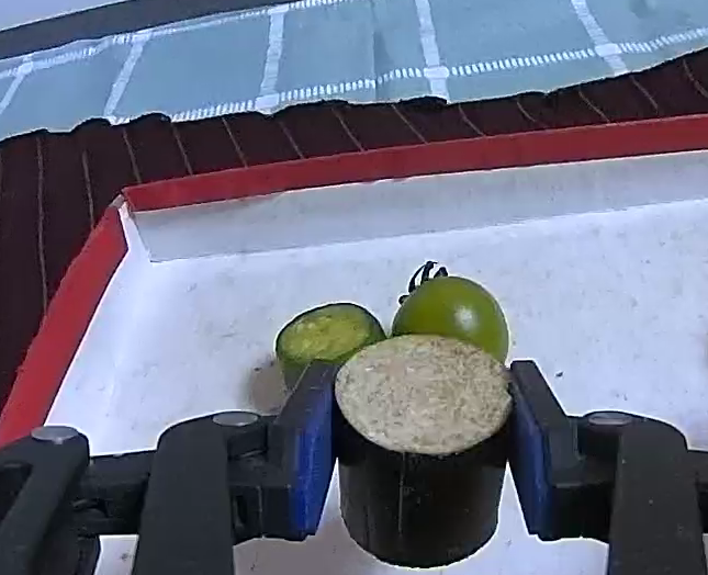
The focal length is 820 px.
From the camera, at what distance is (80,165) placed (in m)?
0.387

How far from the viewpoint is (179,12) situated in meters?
0.539

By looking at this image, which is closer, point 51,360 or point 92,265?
point 51,360

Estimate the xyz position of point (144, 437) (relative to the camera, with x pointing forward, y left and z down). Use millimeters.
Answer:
(251, 66, 48)

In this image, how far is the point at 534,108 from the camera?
1.189 feet

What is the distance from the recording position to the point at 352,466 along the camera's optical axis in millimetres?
138

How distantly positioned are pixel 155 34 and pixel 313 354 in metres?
0.348

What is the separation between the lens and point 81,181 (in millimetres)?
376

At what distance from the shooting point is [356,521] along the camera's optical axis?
0.478ft

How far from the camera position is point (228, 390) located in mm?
260

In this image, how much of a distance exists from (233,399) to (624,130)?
0.163 meters

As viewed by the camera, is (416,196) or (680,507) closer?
(680,507)

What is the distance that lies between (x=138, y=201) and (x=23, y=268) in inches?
3.01

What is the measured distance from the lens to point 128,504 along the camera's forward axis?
0.328 ft

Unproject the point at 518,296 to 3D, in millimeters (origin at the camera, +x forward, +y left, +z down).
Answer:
(269, -54, 4)

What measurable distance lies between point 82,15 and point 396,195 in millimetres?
396

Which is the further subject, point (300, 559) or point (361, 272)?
point (361, 272)

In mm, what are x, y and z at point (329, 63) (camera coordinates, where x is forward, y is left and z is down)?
(440, 14, -123)

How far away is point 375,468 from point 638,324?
0.146 meters

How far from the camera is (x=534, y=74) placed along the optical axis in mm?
393

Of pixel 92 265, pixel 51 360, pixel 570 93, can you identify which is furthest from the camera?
pixel 570 93

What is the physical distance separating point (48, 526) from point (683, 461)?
0.236 feet

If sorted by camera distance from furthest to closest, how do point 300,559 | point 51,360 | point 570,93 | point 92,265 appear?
1. point 570,93
2. point 92,265
3. point 51,360
4. point 300,559
